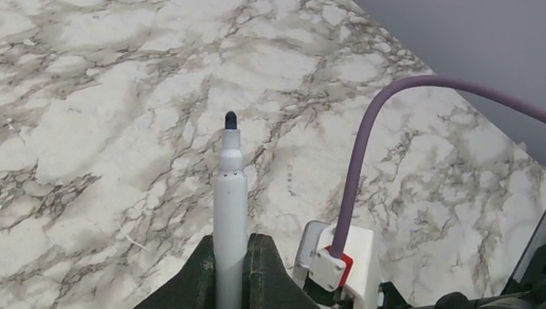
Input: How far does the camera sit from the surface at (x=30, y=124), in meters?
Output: roughly 0.44 m
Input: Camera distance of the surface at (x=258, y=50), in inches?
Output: roughly 25 in
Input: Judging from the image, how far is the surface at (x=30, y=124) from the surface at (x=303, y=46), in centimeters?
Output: roughly 39 cm
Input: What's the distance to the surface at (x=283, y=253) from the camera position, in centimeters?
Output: roughly 45 cm
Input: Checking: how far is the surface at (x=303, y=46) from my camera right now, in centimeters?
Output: roughly 67 cm
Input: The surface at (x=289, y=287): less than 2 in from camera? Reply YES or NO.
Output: NO
